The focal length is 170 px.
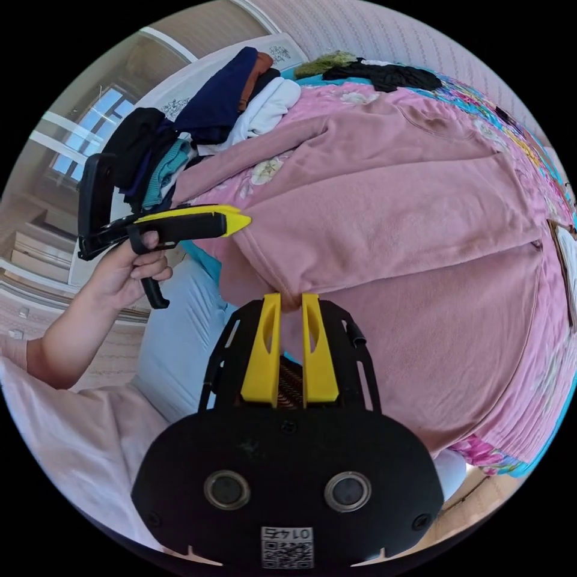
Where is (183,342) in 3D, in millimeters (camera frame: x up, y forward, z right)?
(-91, 274, -201)

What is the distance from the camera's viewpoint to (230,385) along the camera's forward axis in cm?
6.1

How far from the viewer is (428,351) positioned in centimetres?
14.0

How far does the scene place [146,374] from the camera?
0.706 ft

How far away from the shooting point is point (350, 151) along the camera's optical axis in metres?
0.229

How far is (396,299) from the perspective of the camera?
6.51 inches

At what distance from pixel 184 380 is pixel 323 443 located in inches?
11.70

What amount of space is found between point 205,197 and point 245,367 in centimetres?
45.6

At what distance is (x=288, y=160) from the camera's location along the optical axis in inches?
10.38

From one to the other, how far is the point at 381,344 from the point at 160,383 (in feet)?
1.123

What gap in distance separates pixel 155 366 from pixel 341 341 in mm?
322

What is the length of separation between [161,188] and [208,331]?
0.529 metres

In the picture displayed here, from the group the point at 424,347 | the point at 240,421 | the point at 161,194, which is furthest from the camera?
the point at 161,194

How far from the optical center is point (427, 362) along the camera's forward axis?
138 millimetres

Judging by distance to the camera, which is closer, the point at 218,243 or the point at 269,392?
the point at 269,392

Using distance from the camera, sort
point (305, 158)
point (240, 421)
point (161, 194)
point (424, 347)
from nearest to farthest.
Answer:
1. point (240, 421)
2. point (424, 347)
3. point (305, 158)
4. point (161, 194)

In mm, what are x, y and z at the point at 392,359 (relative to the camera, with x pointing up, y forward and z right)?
(-72, 157, 114)

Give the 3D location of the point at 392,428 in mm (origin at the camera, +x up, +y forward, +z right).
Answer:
(-45, 39, 35)

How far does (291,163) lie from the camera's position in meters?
0.259

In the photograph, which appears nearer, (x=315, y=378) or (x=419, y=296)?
(x=315, y=378)

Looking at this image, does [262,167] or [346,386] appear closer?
[346,386]

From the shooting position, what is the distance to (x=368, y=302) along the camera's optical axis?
0.177 m

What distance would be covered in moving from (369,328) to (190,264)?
1.358 ft
